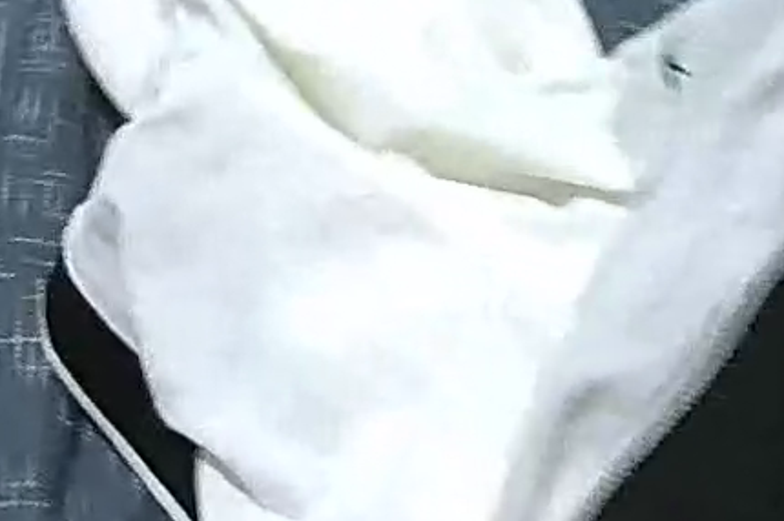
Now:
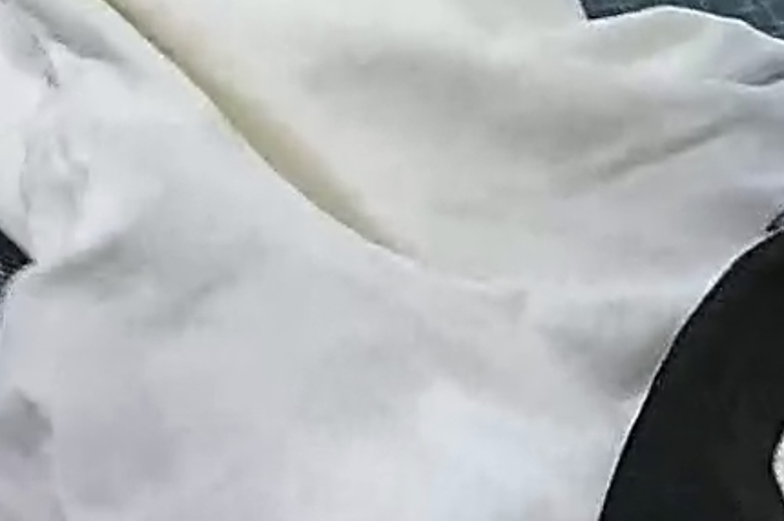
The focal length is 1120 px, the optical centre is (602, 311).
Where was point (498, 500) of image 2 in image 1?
[418, 325]
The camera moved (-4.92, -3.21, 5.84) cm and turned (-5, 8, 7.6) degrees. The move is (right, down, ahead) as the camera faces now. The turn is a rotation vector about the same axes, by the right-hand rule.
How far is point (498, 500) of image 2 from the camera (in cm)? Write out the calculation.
In image 1: (418, 325)
Lens distortion: small
Without the rotation = (418, 325) rotated by (5, -8, -7.6) degrees = (249, 262)
Disparity in x = 249 - 498 = -249 px
Pixels from centre = 249 - 602 = -353 px
Depth = (focal length * move right - pixels from centre * move ahead) / disparity = (1120 * (-4.92) - (-353) * 5.84) / (-249) = (-5510.4 - (-2061.52)) / (-249) = -3448.88 / (-249) = 13.9 cm
